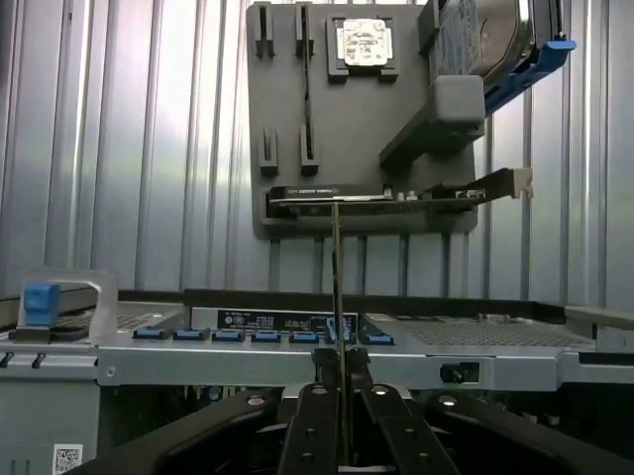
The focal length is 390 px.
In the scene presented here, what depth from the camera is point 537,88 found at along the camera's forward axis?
378 mm

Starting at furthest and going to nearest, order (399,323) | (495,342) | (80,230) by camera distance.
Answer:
1. (80,230)
2. (399,323)
3. (495,342)

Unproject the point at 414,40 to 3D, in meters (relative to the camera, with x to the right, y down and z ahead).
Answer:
(0.093, -0.190, 0.364)

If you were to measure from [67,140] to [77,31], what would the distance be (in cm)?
10.1

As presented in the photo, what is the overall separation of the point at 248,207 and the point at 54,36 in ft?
0.76

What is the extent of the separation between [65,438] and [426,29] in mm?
393

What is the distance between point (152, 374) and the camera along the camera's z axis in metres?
0.18

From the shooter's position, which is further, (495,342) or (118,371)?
(495,342)

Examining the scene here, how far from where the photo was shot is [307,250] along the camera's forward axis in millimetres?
354

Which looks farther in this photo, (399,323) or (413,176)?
(413,176)

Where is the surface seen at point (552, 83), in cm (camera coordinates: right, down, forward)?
(23.2, -15.6, 37.9)

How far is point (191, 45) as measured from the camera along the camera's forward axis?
1.164 feet

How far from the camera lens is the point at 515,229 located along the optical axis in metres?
0.37

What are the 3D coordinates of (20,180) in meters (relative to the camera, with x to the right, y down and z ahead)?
(-0.258, -0.054, 0.336)

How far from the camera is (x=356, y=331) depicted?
0.33m

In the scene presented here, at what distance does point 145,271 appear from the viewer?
1.115 ft

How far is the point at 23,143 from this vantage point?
1.108 feet

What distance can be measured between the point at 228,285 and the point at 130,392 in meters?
0.14

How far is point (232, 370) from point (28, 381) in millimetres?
96

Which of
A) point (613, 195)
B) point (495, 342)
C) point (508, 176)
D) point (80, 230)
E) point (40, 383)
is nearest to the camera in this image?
point (40, 383)

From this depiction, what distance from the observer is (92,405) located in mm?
184

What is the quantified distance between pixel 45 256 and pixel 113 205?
0.07 meters

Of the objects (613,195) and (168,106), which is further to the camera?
(613,195)
